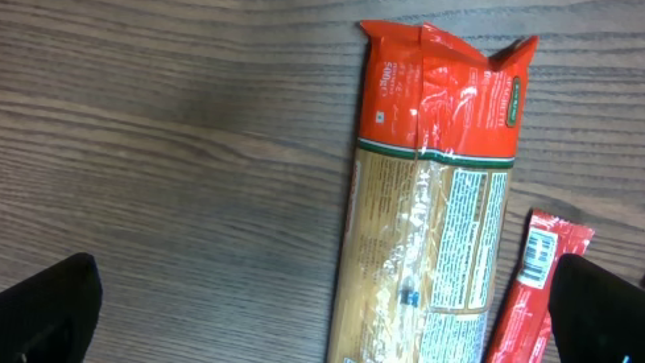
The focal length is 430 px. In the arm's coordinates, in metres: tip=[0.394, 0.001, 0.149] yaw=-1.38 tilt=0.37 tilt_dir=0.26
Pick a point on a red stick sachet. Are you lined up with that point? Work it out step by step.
Red stick sachet: at (557, 238)
Going straight down, the gripper lands at: (325, 161)
Offset right in the image ≈ 0.133 m
Offset up in the image ≈ -0.041 m
Image right, in the arm's axes = (cos(yaw), sin(yaw)) = (cos(-1.38), sin(-1.38)) = (0.190, -0.982)
Image up, in the arm's axes = (-sin(yaw), cos(yaw)) = (0.982, 0.190)
Move = offset right × image right + offset up × image up = 0.133 × (0.190, -0.982) + (-0.041) × (0.982, 0.190) = (-0.015, -0.138) m
Goal = tip + move = (0.394, 0.001) + (-0.015, -0.138) = (0.379, -0.137) m
Length of the move = √((-0.015)² + (-0.138)²) = 0.139 m
Lined up (within 0.02 m)? 0.139 ≥ 0.02, so no
